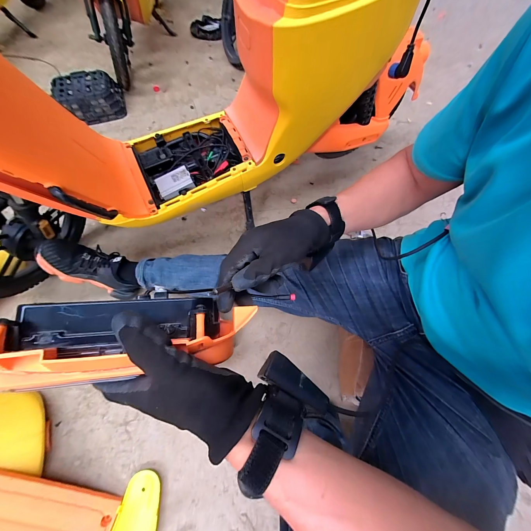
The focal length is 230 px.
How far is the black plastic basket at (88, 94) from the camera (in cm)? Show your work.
Edge pixels: (51, 95), (124, 95)
Physical span ≈ 36.8 cm
Apparent span = 124 − 51 = 73 px
Depth = focal length × physical span ÷ apparent span = 230 × 36.8 ÷ 73 = 115.9 cm
